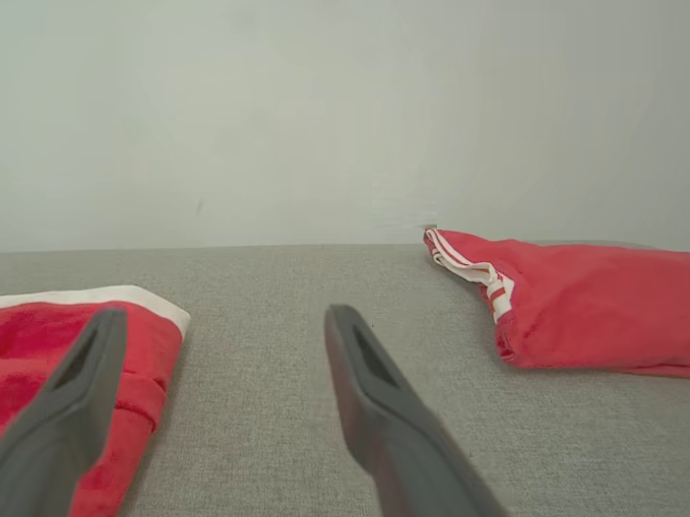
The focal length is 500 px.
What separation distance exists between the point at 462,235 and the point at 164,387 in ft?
0.995

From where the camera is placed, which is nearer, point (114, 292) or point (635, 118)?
point (114, 292)

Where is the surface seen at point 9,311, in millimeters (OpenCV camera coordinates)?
(-184, 28, 246)

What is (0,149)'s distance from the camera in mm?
600

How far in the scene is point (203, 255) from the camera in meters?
0.468

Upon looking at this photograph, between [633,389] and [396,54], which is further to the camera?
[396,54]

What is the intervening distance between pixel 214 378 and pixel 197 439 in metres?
0.049

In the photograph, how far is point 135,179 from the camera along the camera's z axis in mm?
633

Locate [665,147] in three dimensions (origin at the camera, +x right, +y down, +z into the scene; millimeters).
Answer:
(369, -127, 677)

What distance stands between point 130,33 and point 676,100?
24.81 inches

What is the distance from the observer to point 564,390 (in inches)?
12.03

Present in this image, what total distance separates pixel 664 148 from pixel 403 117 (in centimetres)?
30.7

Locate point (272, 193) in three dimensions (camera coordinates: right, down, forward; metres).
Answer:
(-0.094, -0.085, 0.656)

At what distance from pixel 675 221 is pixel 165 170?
64.5cm

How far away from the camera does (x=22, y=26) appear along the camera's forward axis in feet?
1.827

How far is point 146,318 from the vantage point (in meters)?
0.270

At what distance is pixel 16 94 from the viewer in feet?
1.907

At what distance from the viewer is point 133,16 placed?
568 millimetres

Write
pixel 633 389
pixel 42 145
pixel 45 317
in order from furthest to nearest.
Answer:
pixel 42 145, pixel 633 389, pixel 45 317

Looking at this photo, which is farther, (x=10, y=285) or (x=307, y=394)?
(x=10, y=285)

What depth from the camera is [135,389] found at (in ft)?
0.741

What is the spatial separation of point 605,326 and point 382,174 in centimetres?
38.0

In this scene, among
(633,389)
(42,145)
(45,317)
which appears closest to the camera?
(45,317)
